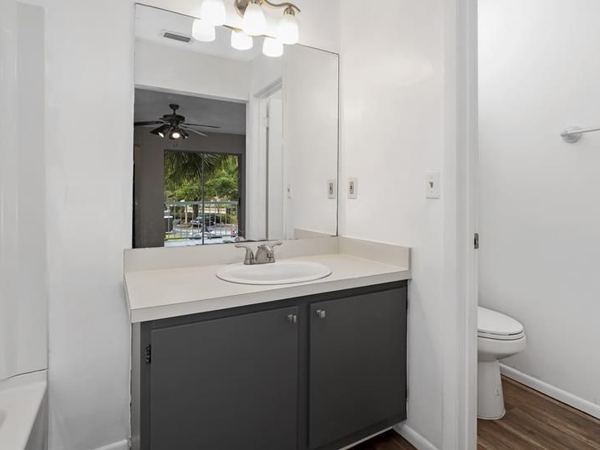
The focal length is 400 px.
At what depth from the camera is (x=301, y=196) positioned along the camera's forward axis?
2185 mm

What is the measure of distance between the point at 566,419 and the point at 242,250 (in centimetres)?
181

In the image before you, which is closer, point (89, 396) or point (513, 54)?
point (89, 396)

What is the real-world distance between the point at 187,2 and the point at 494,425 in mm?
2442

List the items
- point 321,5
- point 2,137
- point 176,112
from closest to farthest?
point 2,137 < point 176,112 < point 321,5

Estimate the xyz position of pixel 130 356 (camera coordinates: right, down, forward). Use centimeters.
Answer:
(-71, 56, 173)

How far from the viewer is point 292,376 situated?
1.46m

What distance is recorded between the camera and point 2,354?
4.89ft

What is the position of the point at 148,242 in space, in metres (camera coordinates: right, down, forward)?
(-0.65, 0.08, 1.79)

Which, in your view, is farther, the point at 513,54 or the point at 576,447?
the point at 513,54

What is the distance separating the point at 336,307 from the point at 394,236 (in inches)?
19.7

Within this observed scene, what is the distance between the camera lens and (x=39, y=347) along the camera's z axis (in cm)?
156

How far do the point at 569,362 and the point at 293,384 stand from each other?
1567 mm

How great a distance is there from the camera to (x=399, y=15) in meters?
1.84

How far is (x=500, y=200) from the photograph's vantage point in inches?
95.7

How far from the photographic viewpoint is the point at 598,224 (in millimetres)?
1883

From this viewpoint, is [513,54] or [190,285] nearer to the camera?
[190,285]

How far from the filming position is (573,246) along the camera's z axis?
2003 millimetres

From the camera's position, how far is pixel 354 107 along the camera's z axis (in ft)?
7.12

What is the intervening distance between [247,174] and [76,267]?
0.84m

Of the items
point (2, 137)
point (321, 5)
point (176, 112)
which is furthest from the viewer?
point (321, 5)

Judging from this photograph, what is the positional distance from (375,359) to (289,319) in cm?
49

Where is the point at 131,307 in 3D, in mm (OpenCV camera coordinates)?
(-496, 245, 1218)
